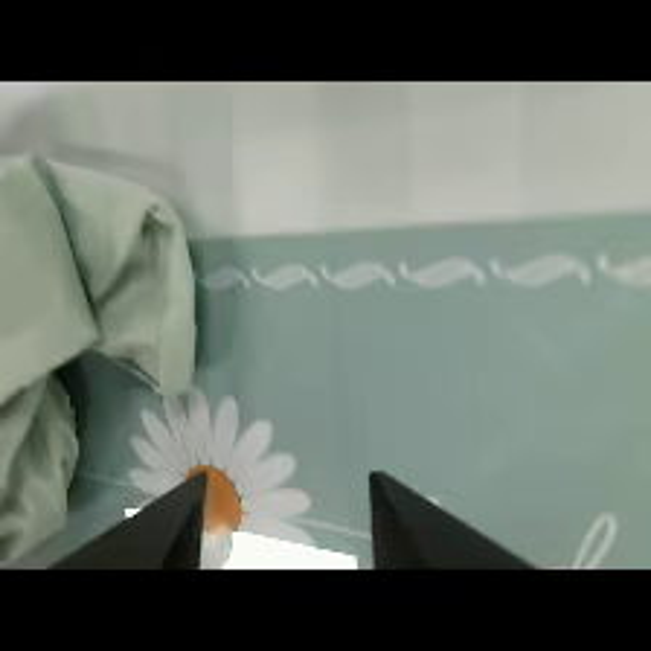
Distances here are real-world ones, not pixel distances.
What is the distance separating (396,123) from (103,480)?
26.5 centimetres

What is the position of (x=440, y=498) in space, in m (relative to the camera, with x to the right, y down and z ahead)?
(0.066, 0.057, 0.277)

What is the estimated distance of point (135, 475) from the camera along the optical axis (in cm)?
38.1

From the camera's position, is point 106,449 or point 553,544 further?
point 106,449

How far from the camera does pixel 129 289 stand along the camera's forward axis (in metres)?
0.322

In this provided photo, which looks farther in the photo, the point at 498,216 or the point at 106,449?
the point at 106,449

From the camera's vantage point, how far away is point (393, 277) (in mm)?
266

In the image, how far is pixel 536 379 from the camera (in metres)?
0.244

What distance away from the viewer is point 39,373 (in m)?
0.309

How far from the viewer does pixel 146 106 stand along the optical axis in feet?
1.028

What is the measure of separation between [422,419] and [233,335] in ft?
0.326

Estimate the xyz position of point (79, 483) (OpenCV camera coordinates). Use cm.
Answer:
(-12.5, 7.6, 41.1)

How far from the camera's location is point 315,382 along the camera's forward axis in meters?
0.298

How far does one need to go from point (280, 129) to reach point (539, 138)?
10.5 cm

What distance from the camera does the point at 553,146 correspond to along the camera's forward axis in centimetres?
22.5

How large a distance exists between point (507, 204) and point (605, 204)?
0.032m

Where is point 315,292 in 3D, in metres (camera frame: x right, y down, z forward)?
(0.014, -0.030, 0.288)

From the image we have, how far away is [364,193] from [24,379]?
0.174 meters

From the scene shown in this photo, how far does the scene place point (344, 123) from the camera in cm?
26.4

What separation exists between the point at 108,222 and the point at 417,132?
15.0 cm
